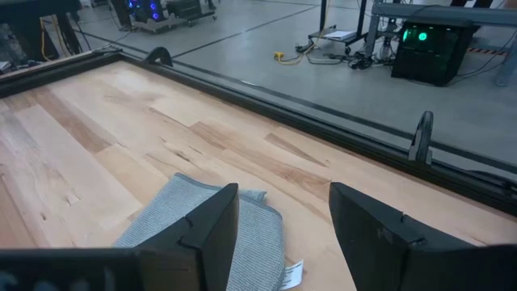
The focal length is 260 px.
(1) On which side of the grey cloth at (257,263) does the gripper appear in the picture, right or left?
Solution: Right.
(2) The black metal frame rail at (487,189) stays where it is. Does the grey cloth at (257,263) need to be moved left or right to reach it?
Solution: Right.
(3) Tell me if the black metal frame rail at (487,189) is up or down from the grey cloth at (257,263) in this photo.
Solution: Up.
